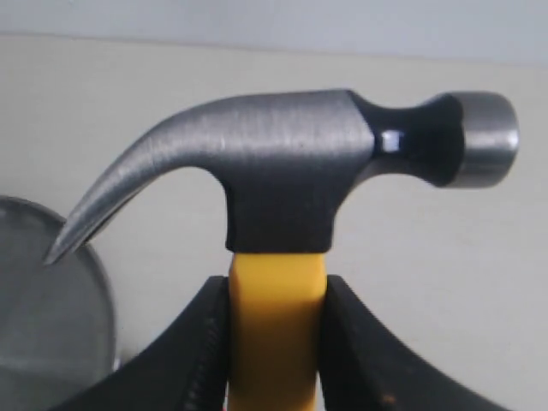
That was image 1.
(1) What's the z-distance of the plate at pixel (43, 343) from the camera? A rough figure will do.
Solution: Looks like 34 cm.
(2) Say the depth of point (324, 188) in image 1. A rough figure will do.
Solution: It's 10 cm away.
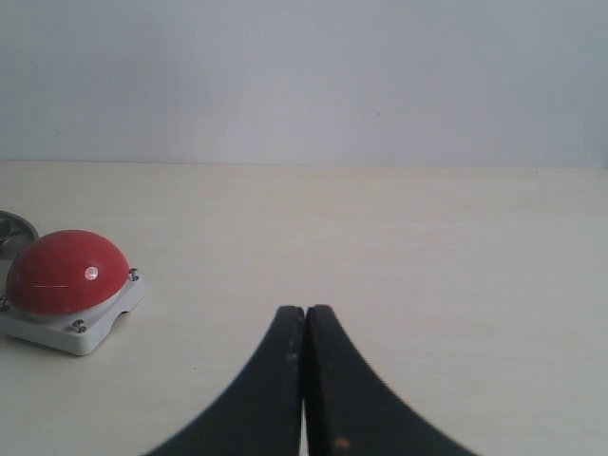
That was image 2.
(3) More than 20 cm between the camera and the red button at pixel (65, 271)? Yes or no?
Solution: Yes
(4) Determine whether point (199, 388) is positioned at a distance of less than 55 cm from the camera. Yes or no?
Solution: Yes
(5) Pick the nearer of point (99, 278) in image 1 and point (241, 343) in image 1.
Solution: Going with point (241, 343) in image 1.
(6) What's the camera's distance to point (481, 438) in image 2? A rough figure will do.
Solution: About 32 cm.
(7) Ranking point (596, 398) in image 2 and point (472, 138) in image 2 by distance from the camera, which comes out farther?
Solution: That would be point (472, 138) in image 2.
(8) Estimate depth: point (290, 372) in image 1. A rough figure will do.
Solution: Around 11 cm.
